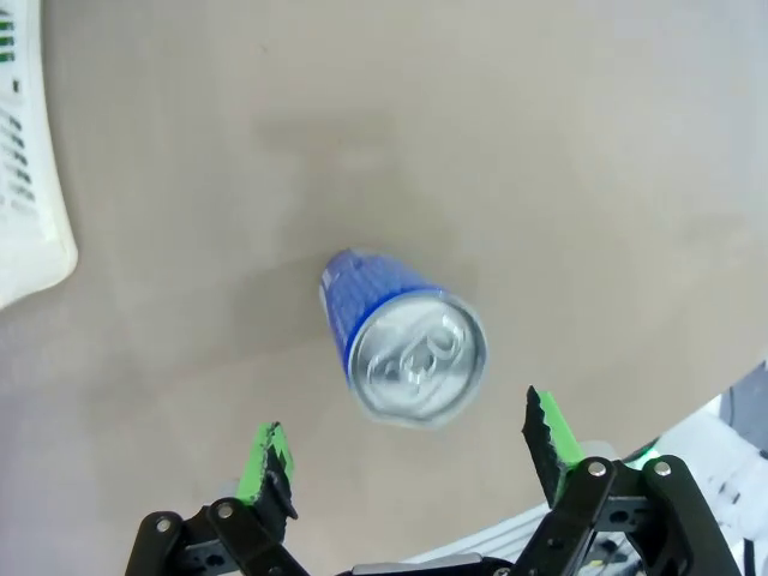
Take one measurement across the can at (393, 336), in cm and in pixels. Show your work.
Actual size ~ 5.1 cm
Endpoints: (340, 354), (472, 311)
Apparent size = sqrt((472 - 340)**2 + (354 - 311)**2) = 139 px
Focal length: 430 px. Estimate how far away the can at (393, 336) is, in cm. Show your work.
Distance from the camera = focal length * actual size / apparent size = 430 * 5.1 / 139 = 15.8 cm
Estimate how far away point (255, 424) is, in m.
0.288
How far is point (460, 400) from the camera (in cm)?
16.4
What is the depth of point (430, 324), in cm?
15.4
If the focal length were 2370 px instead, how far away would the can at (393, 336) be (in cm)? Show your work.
Distance from the camera = focal length * actual size / apparent size = 2370 * 5.1 / 139 = 87.0 cm
